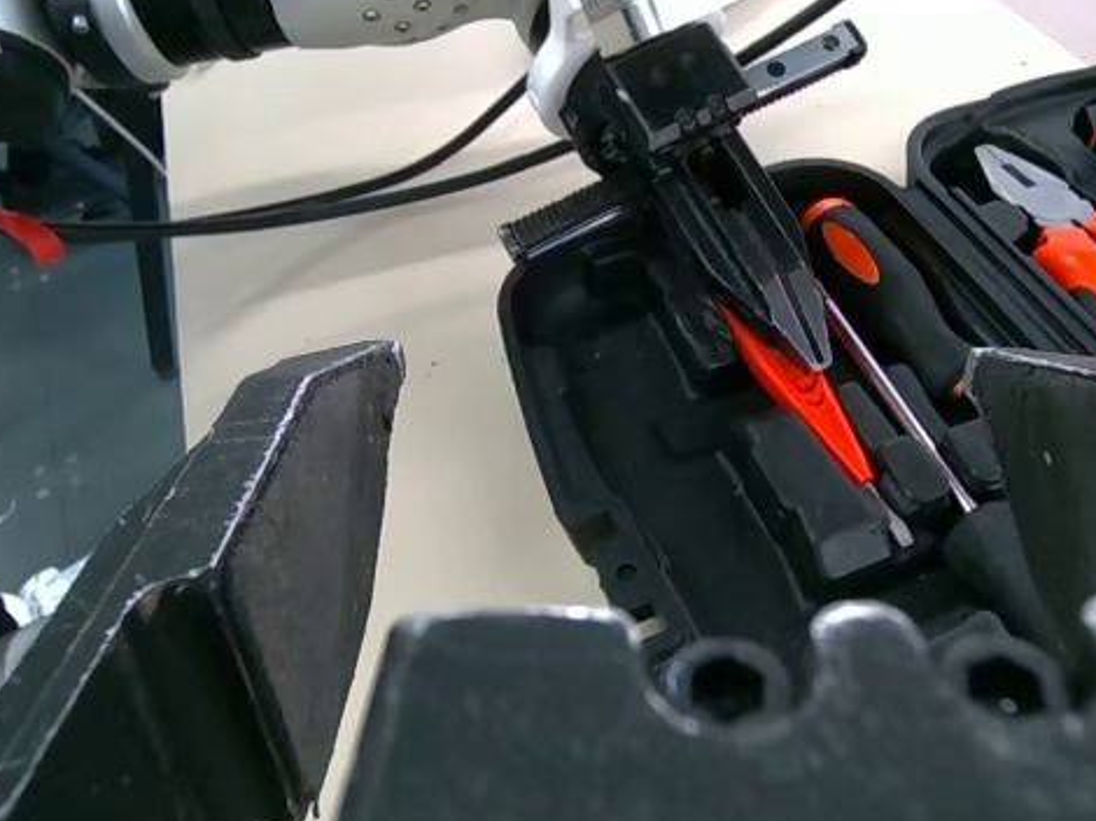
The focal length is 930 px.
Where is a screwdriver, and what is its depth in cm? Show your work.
Pixel: (877, 285)
Opposite edges: (858, 324), (919, 274)
Size in the image = √((919 - 858)² + (324 - 274)²) = 79 px
Physical size ≈ 2.5 cm
Distance from the camera = focal length × physical size / size in the image = 930 × 2.5 / 79 = 29.4 cm
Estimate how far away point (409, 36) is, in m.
0.30
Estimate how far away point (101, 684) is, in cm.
5.4
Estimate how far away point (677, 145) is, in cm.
25.2
